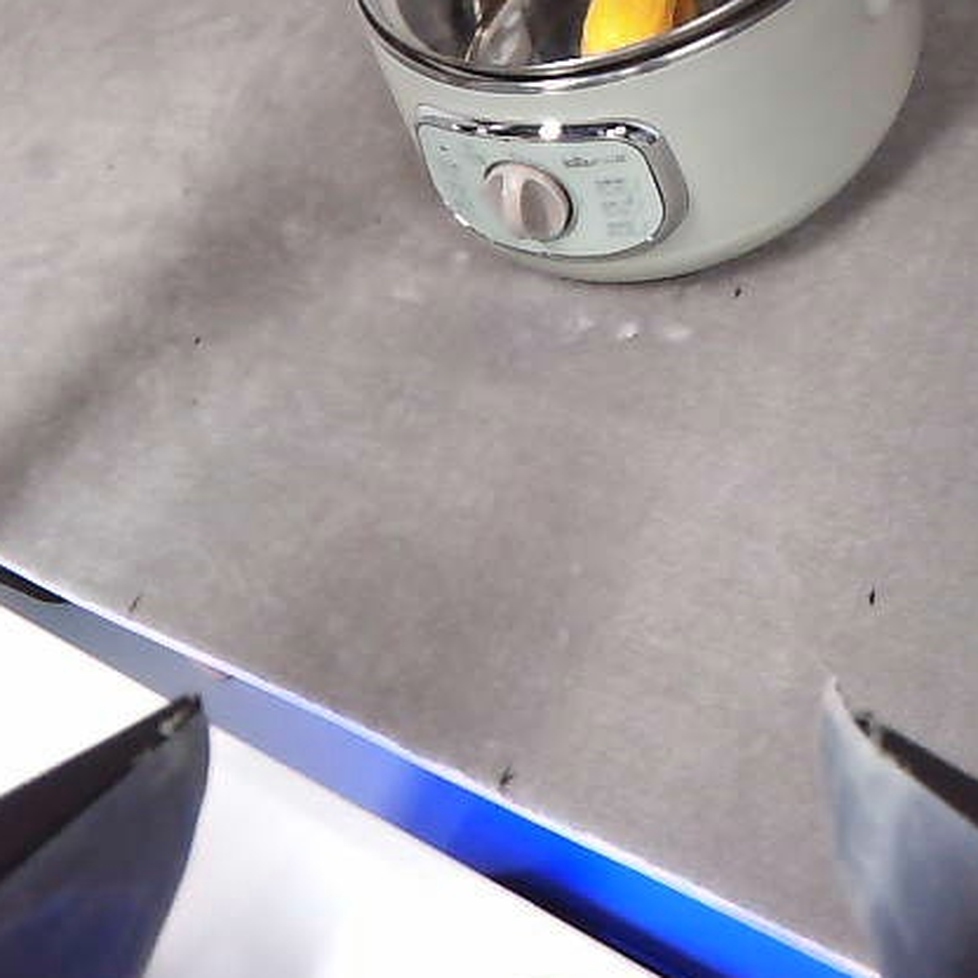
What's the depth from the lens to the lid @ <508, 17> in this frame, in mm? 553
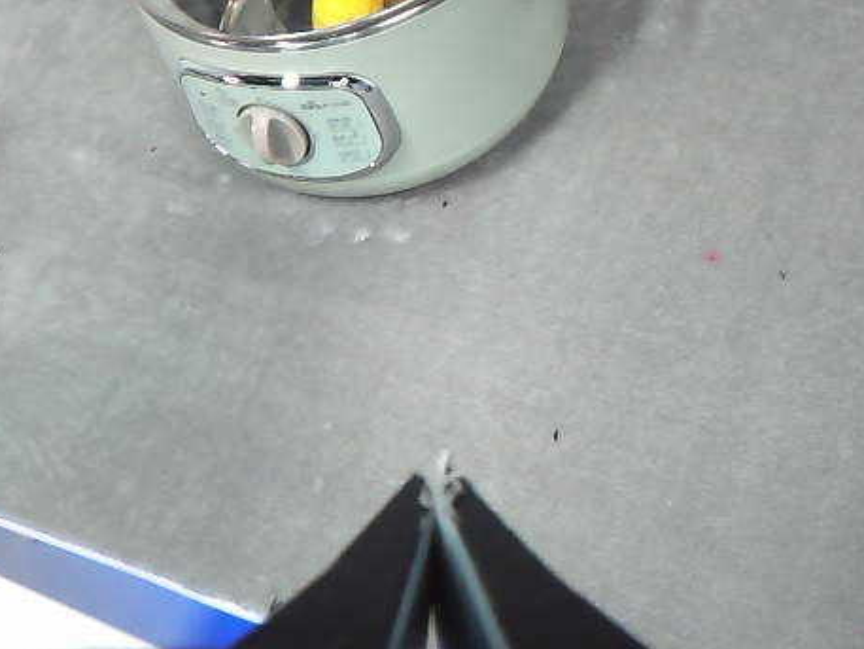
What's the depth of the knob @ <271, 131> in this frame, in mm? 448
